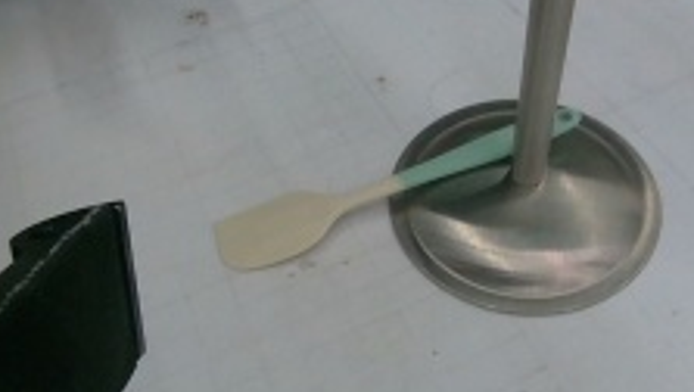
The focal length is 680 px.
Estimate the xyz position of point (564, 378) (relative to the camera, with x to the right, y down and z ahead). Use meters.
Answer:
(0.101, 0.084, 0.307)

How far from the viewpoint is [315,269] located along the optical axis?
0.359 meters

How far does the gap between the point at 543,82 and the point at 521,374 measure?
135 mm

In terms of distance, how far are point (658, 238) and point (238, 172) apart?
23.8 centimetres

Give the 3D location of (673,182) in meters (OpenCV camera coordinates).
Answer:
(0.183, -0.008, 0.368)

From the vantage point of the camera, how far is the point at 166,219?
0.390 meters

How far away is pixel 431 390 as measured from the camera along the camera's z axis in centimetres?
31.1

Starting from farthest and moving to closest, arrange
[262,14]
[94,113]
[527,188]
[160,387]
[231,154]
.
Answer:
[262,14], [94,113], [231,154], [527,188], [160,387]

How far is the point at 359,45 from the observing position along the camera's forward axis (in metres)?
0.467

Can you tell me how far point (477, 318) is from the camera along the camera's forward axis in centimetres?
33.0

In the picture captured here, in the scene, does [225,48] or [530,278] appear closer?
[530,278]

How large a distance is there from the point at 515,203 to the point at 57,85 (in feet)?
1.045

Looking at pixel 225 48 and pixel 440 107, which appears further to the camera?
pixel 225 48

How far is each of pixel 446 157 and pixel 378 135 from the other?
0.060m

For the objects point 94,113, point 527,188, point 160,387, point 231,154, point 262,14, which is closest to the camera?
point 160,387

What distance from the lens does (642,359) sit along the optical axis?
30.8 centimetres

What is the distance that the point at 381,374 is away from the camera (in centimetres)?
31.9

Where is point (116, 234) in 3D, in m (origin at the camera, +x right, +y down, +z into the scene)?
(-0.030, 0.005, 0.090)

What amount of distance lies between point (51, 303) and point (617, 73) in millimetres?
416

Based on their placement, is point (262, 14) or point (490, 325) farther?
point (262, 14)

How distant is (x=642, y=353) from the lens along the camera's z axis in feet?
1.018

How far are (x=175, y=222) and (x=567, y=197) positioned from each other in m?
0.218

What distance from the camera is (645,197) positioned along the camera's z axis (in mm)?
358
